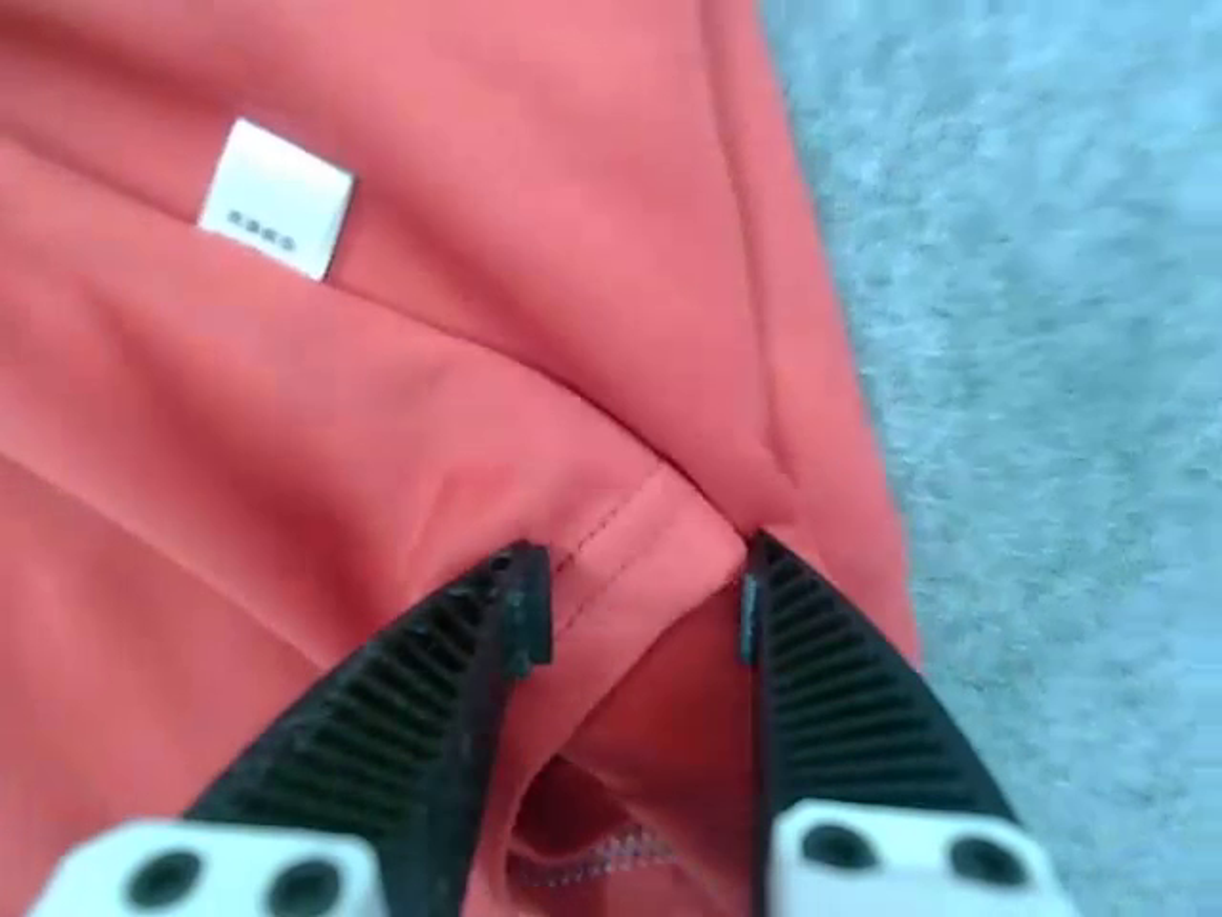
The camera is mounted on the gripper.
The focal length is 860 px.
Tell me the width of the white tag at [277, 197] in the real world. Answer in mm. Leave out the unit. 19
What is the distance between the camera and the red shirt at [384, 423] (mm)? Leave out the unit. 132
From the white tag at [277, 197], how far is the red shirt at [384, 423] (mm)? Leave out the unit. 35
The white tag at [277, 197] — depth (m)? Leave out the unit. 0.124
